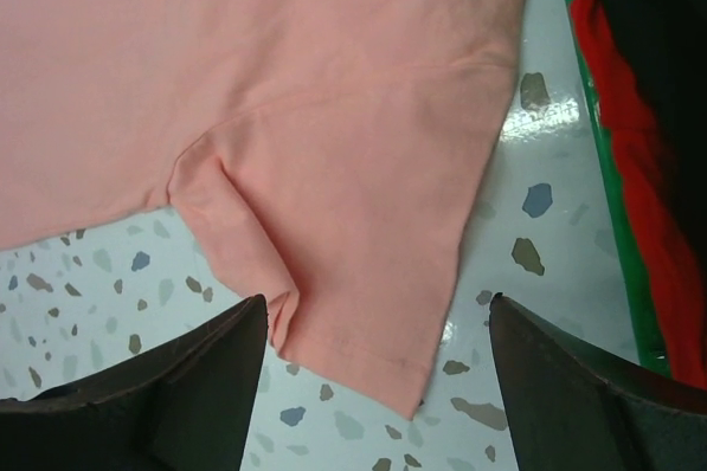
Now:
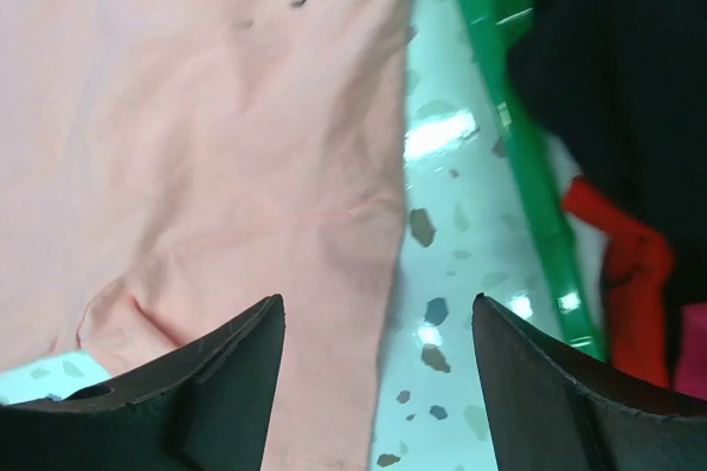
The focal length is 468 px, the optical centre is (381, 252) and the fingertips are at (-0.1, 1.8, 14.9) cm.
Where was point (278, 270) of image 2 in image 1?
[364, 134]
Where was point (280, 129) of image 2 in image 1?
out of view
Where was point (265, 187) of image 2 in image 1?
[362, 37]
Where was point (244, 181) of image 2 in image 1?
[340, 31]
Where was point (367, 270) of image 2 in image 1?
[463, 141]
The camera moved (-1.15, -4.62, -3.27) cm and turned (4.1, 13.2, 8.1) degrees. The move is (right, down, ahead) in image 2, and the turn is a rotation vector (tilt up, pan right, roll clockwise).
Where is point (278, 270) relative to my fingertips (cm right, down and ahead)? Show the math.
Same point in image 1: (364, 134)
Lens distortion: small
Corrected for the turn = (364, 134) rotated by (-4.1, -13.2, -8.1) degrees = (240, 177)
Shift in y = 177 - 270 = -93 px
Pixels from centre = 177 - 252 = -75 px
Depth = (focal length * move down - pixels from centre * move ahead) / shift = (468 * (-4.62) - (-75) * (-3.27)) / (-93) = (-2162.16 - 245.25) / (-93) = -2407.41 / (-93) = 25.9 cm
Right of the camera = (x - centre x) * depth / focal length = (278 - 381) * 25.9 / 468 = -5.7 cm
Down from the camera = (y - centre y) * depth / focal length = (270 - 252) * 25.9 / 468 = 1.0 cm
Offset = (right, down, depth) - fingertips = (-5.7, 1.0, 25.9) - (-0.1, 1.8, 14.9) = (-5.6, -0.8, 11.0) cm
Would closing now pinch that exact spot? no
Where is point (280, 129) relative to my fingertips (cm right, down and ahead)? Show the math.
Same point in image 1: out of view, so can't triangulate
Depth by eye ~ 24.9 cm
Right of the camera = (x - centre x) * depth / focal length = (280 - 381) * 24.9 / 468 = -5.4 cm
Down from the camera = (y - centre y) * depth / focal length = (129 - 252) * 24.9 / 468 = -6.5 cm
Offset = (right, down, depth) - fingertips = (-5.4, -6.5, 24.9) - (-0.1, 1.8, 14.9) = (-5.3, -8.3, 10.0) cm
Would closing now pinch that exact spot? no
